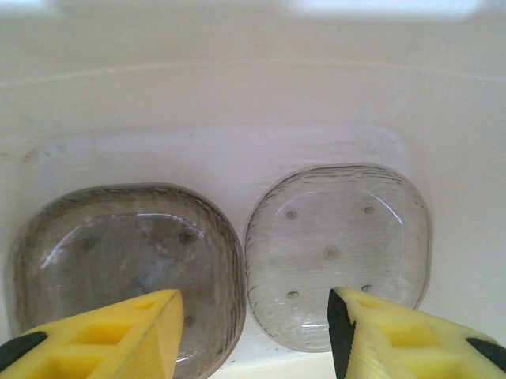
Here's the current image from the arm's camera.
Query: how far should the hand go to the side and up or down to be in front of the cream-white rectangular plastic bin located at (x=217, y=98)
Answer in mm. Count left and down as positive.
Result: [27, -34]
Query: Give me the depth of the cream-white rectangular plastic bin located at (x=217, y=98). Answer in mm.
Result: 227
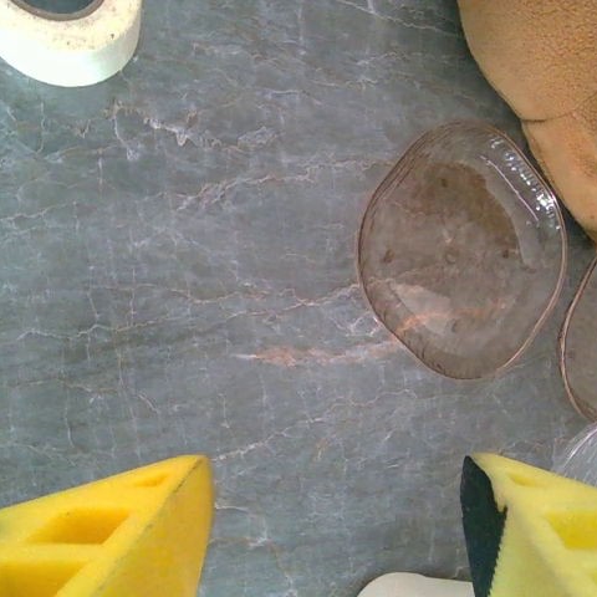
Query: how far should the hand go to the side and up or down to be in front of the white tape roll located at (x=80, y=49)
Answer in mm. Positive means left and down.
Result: [102, -78]
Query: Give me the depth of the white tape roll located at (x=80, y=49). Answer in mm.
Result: 192
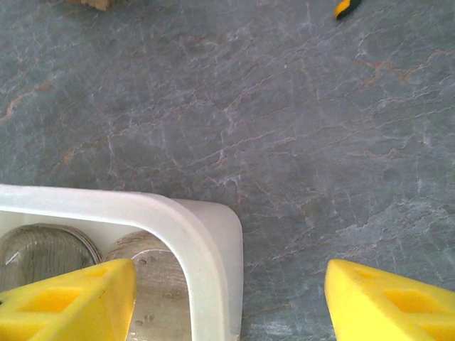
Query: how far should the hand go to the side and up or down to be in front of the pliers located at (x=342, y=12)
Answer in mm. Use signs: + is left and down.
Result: [-106, -91]
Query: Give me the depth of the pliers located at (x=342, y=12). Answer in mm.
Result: 262
